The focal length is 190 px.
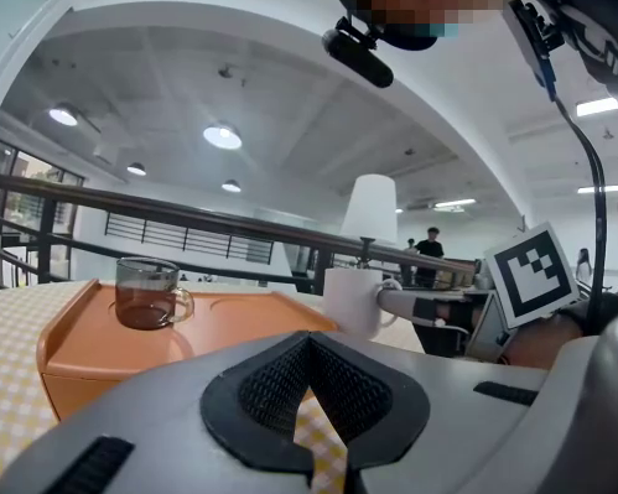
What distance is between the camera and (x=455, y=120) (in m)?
1.177

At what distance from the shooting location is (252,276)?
778 millimetres

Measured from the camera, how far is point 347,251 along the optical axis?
90.4 cm

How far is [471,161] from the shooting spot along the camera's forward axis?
1483 millimetres

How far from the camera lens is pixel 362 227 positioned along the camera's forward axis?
43.9 centimetres

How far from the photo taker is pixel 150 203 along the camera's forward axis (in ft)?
1.826

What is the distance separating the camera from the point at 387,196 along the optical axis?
17.52 inches

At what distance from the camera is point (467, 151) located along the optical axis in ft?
4.485

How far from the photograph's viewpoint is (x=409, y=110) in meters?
1.151
